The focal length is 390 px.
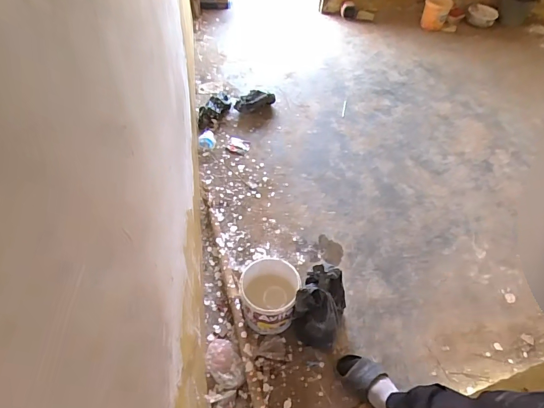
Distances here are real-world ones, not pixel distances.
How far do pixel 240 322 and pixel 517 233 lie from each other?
1.145 metres

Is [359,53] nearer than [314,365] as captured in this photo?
No

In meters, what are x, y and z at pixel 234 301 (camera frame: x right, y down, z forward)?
(-0.122, 0.316, 1.259)

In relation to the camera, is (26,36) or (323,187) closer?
(26,36)

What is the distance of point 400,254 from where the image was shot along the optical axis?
4.725 feet

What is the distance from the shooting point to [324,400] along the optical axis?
3.720ft

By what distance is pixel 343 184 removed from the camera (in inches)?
64.29

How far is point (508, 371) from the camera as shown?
1.181 meters

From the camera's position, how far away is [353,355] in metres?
1.195

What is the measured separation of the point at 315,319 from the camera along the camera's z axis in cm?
110.7

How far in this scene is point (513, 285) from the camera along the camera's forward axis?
1.372 m

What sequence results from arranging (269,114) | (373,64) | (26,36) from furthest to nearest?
1. (373,64)
2. (269,114)
3. (26,36)

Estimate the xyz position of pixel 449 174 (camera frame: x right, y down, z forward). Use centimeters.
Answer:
(79.1, -13.2, 171.1)

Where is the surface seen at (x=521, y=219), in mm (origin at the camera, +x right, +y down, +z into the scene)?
(1020, 63, 1562)

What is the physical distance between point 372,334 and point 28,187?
3.529 ft

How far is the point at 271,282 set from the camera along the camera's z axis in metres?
1.215

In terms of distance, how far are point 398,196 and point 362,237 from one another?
288mm

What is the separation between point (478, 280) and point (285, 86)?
1245mm

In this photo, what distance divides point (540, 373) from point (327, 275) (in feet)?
1.782

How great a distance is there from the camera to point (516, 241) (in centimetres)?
148.6

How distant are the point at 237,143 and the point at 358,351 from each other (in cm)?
98.2

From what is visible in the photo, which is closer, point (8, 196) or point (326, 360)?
point (8, 196)

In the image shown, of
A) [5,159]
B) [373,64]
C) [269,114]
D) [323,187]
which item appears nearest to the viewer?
[5,159]
